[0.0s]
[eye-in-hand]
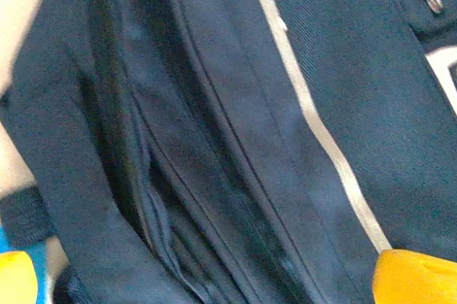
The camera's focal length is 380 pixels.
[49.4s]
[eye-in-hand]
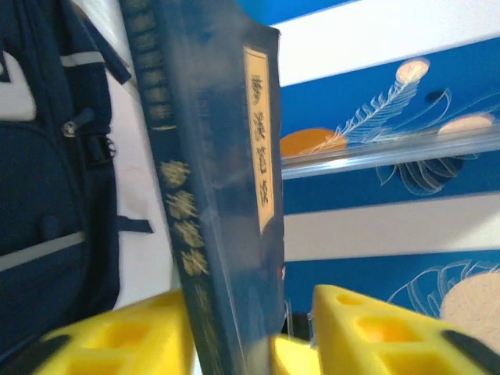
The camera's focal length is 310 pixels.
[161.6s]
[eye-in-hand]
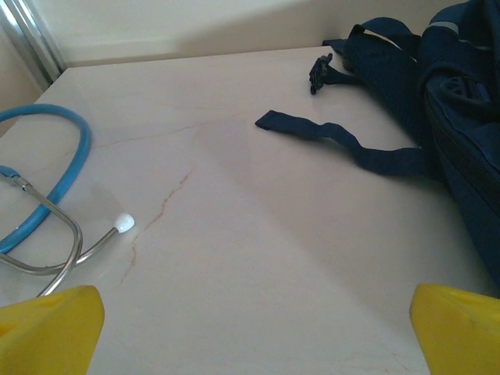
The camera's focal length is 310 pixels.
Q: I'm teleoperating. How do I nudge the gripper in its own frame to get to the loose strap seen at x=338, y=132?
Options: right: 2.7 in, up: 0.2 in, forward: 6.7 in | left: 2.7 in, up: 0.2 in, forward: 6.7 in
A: right: 2.7 in, up: 0.2 in, forward: 6.7 in
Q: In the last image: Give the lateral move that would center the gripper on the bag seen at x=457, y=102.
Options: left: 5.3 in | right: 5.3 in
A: right: 5.3 in
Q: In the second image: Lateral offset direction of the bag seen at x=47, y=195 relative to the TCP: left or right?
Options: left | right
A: left
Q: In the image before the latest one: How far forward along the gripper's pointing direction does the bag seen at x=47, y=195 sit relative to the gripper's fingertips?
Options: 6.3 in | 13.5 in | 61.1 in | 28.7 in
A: 6.3 in
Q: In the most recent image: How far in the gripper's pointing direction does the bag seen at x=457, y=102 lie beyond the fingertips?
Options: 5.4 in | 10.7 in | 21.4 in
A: 5.4 in
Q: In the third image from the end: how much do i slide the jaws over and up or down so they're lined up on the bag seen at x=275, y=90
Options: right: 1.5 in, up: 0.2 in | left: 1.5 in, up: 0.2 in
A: right: 1.5 in, up: 0.2 in
